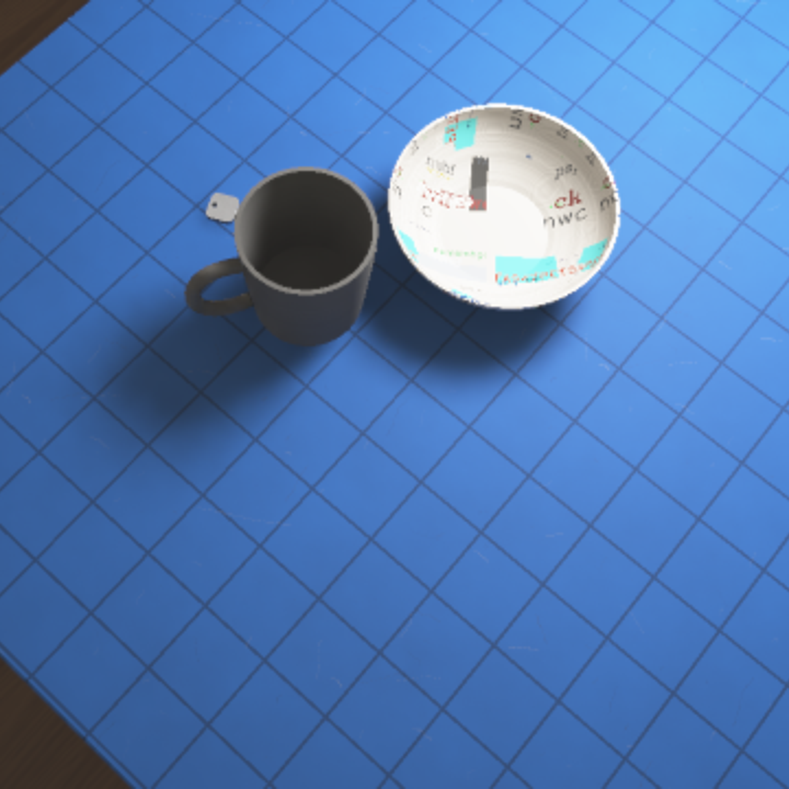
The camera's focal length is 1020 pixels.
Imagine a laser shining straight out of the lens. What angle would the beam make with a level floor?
70 deg

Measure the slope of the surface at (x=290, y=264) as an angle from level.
1 deg

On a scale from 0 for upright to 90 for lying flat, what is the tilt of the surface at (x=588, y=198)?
40 deg

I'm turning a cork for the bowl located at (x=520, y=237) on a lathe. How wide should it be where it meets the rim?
5.7 inches

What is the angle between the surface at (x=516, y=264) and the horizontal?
1 deg

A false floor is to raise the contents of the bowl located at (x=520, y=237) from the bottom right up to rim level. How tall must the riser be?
1.6 inches

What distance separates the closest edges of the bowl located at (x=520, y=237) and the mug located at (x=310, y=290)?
0.8 inches

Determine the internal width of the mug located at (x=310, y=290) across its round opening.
3.1 inches

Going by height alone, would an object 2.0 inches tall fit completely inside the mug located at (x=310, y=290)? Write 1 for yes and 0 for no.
1

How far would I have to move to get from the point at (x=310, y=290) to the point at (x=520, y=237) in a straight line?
7.3 inches

